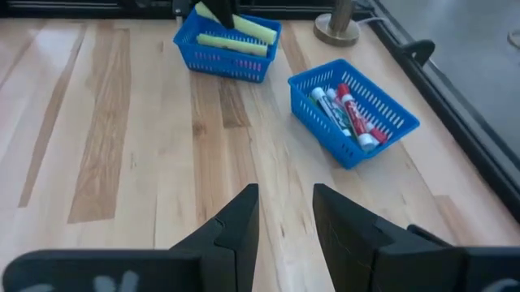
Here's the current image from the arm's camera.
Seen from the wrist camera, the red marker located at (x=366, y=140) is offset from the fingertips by 5 inches right.
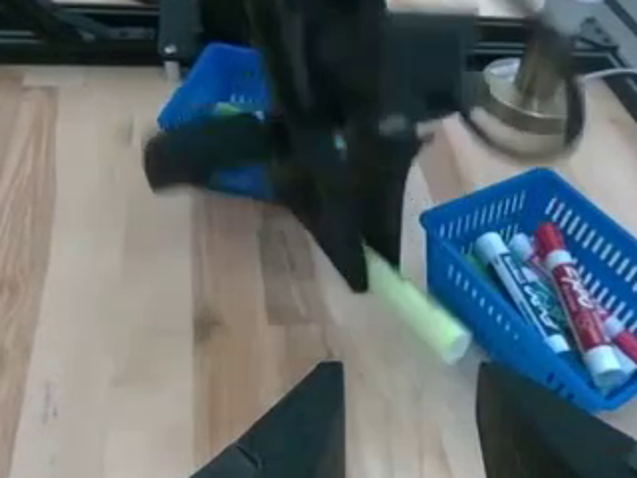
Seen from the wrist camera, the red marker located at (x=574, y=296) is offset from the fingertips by 5 inches right.
